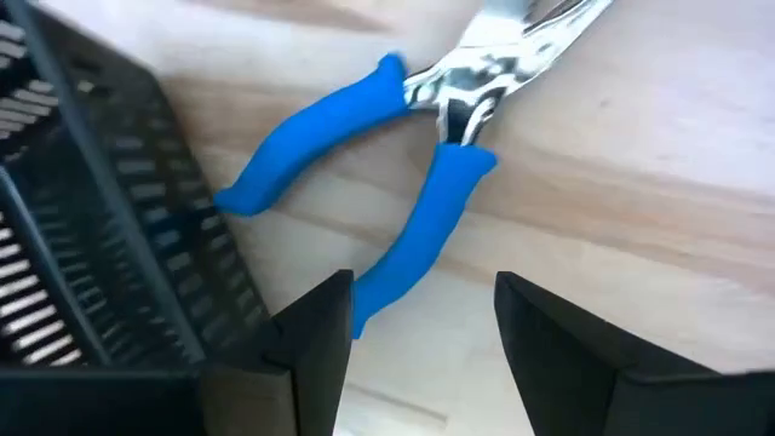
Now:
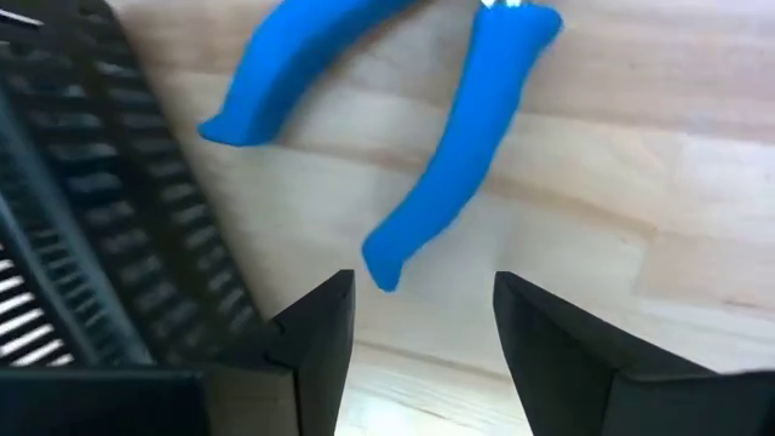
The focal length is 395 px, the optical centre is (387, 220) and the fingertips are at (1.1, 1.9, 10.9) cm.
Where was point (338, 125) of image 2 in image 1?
[324, 201]
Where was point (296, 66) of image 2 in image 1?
[299, 159]
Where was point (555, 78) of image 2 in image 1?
[495, 190]
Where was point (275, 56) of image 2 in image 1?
[286, 151]
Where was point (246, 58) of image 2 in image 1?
[261, 149]
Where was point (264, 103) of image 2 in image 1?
[271, 184]
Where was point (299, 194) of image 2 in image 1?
[292, 252]
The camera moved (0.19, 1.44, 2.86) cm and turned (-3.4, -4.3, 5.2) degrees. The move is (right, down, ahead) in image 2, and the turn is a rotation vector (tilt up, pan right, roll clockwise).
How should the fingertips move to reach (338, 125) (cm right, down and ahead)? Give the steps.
Match in image 1: (324, 201)
Lens distortion: small
Without the rotation = (324, 201) rotated by (3.4, 4.3, -5.2) degrees = (351, 182)
Shift in y = 182 − 125 = 57 px
Pixels from centre = 182 − 220 = -38 px
Depth = (focal length × move down − pixels from centre × move ahead) ÷ shift = (395 × 1.44 − (-38) × 2.86) ÷ 57 = (568.8 − (-108.68)) ÷ 57 = 677.48 ÷ 57 = 11.9 cm
Right of the camera = (x − centre x) × depth ÷ focal length = (338 − 387) × 11.9 ÷ 395 = -1.5 cm
Down from the camera = (y − centre y) × depth ÷ focal length = (125 − 220) × 11.9 ÷ 395 = -2.9 cm
From the fingertips = (right, down, depth) − fingertips = (-1.5, -2.9, 11.9) − (1.1, 1.9, 10.9) = (-2.6, -4.8, 1.0) cm
Would the fingertips close on that exact spot? no
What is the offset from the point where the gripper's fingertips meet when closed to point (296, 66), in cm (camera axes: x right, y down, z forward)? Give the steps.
Match in image 1: (299, 159)
Lens distortion: small
Without the rotation = (299, 159) rotated by (3.4, 4.3, -5.2) degrees = (323, 143)
Shift in y = 143 − 66 = 77 px
Pixels from centre = 143 − 220 = -77 px
Depth = (focal length × move down − pixels from centre × move ahead) ÷ shift = (395 × 1.44 − (-77) × 2.86) ÷ 77 = (568.8 − (-220.22)) ÷ 77 = 789.02 ÷ 77 = 10.2 cm
Right of the camera = (x − centre x) × depth ÷ focal length = (296 − 387) × 10.2 ÷ 395 = -2.3 cm
Down from the camera = (y − centre y) × depth ÷ focal length = (66 − 220) × 10.2 ÷ 395 = -4.0 cm
From the fingertips = (right, down, depth) − fingertips = (-2.3, -4.0, 10.2) − (1.1, 1.9, 10.9) = (-3.4, -5.9, -0.7) cm
Would the fingertips close on that exact spot? no
